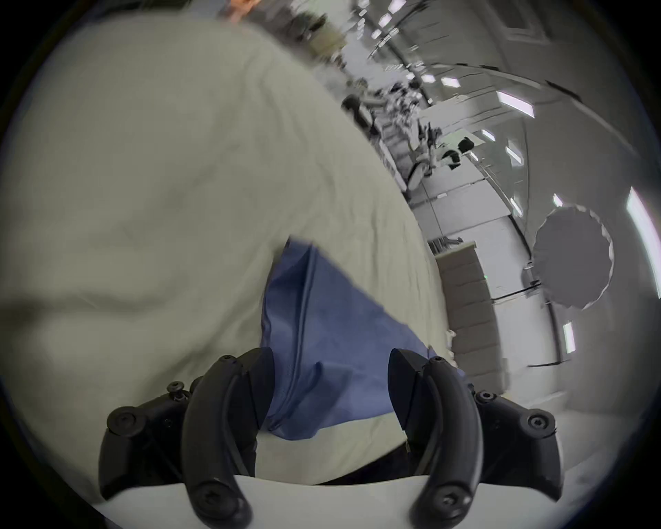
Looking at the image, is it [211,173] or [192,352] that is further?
[211,173]

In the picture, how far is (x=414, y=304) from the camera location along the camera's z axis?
1.650ft

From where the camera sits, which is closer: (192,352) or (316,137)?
(192,352)

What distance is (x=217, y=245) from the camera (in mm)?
131

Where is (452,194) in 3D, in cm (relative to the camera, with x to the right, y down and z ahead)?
(225.4, -131.4, 303.2)

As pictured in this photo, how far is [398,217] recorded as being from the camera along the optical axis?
2.264ft

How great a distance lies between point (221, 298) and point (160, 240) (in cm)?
5.9

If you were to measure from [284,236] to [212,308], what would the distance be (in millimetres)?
101

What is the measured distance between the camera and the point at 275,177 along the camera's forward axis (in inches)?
8.10

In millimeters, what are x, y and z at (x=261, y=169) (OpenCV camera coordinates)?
(-77, -107, 191)

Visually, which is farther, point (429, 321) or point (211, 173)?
point (429, 321)

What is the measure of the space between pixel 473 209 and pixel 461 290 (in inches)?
89.01

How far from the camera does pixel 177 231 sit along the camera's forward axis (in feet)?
0.350

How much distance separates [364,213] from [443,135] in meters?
6.326

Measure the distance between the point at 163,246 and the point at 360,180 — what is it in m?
0.447

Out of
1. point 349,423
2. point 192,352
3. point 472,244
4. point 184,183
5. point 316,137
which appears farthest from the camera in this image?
point 472,244

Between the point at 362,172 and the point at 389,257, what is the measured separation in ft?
0.839

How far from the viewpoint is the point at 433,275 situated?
1.057m

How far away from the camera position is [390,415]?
0.825 ft

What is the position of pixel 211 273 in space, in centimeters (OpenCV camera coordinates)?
(-8.3, 0.6, 12.0)

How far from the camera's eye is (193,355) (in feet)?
0.304

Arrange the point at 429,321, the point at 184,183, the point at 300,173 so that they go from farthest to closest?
1. the point at 429,321
2. the point at 300,173
3. the point at 184,183

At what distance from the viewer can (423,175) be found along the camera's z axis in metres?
2.417
